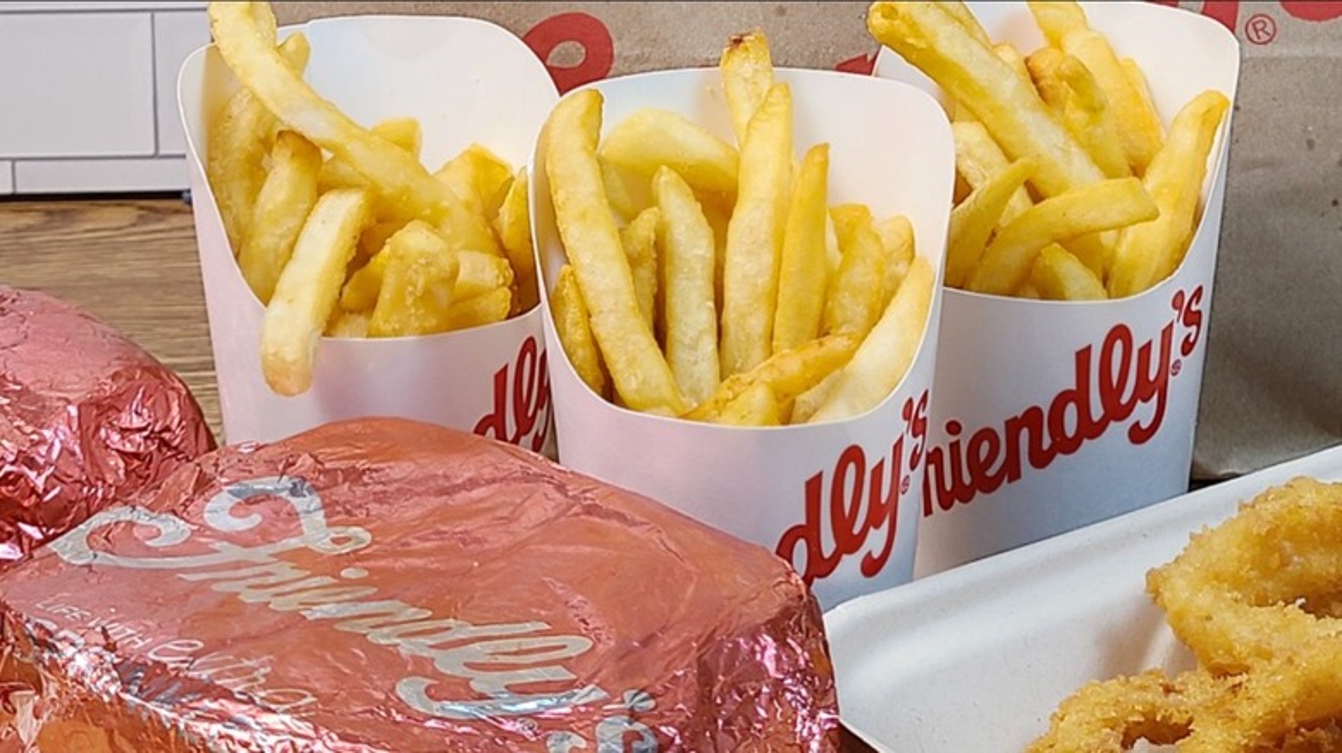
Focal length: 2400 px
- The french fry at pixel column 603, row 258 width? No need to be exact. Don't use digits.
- twelve millimetres
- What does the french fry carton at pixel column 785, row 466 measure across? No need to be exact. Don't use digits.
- eighty-eight millimetres
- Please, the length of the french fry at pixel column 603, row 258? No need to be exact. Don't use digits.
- seventy-five millimetres
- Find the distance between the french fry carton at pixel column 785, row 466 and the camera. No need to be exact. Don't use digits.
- five hundred thirty-five millimetres
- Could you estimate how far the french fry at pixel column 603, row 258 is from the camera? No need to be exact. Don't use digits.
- five hundred sixty-two millimetres
